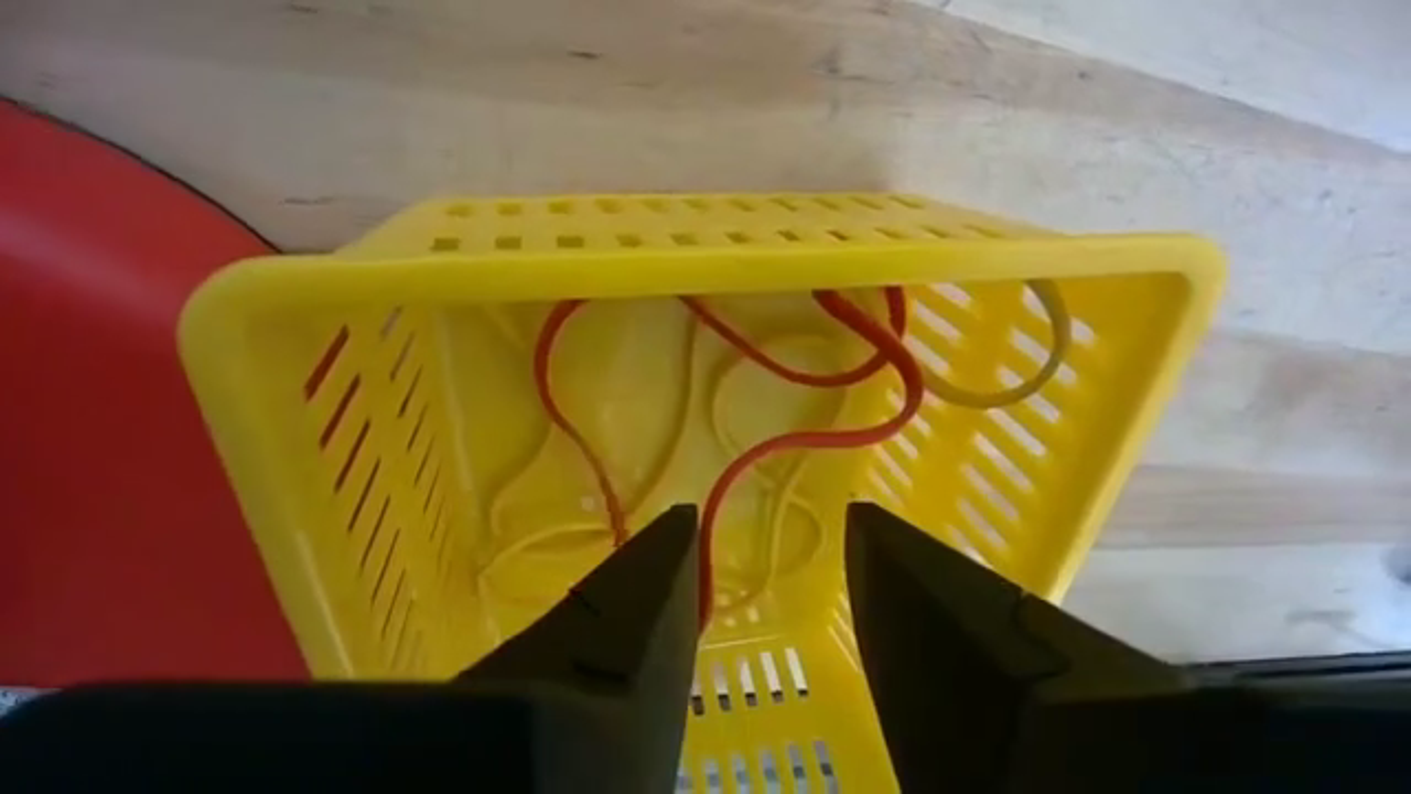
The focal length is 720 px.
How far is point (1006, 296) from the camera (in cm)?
11.4
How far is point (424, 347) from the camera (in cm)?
11.9
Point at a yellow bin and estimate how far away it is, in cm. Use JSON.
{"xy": [419, 492], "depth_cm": 11.9}
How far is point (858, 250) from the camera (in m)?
0.073
